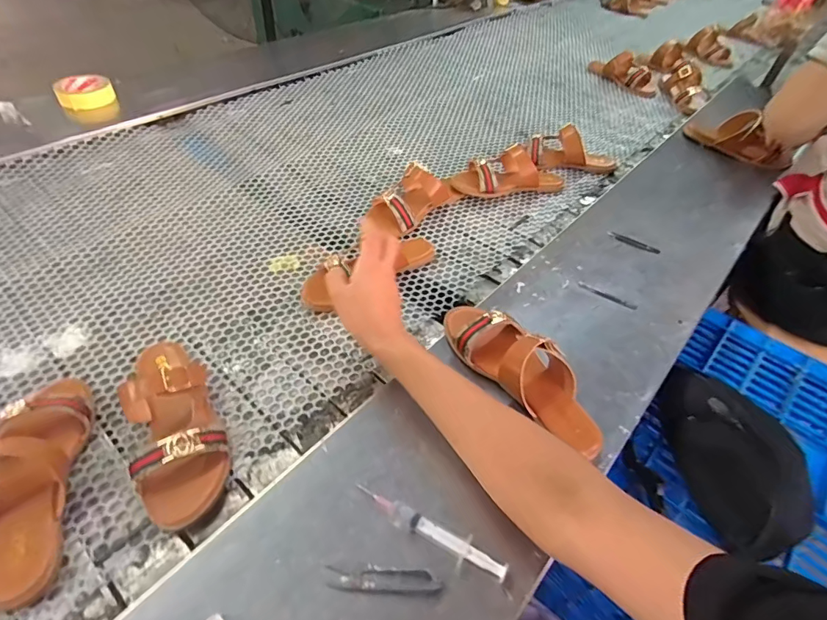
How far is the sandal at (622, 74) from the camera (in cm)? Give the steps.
Endpoints: (591, 61), (656, 93)
True size ≈ 21.6 cm
Size in the image = √((656 - 591)² + (93 - 61)²) = 72 px
Focal length ≈ 450 px
Depth = focal length × true size / size in the image = 450 × 21.6 / 72 = 135.0 cm
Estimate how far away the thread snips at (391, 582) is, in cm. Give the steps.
Endpoints: (328, 579), (443, 588)
True size ≈ 10.2 cm
Size in the image = √((443 - 328)² + (588 - 579)²) = 115 px
Depth = focal length × true size / size in the image = 450 × 10.2 / 115 = 39.9 cm
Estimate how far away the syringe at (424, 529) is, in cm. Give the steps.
Endpoints: (357, 487), (507, 576)
True size ≈ 16.5 cm
Size in the image = √((507 - 357)² + (576 - 487)²) = 174 px
Depth = focal length × true size / size in the image = 450 × 16.5 / 174 = 42.7 cm
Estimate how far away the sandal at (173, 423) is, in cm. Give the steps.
Endpoints: (143, 351), (200, 519)
True size ≈ 19.5 cm
Size in the image = √((200 - 143)² + (519 - 351)²) = 177 px
Depth = focal length × true size / size in the image = 450 × 19.5 / 177 = 49.6 cm
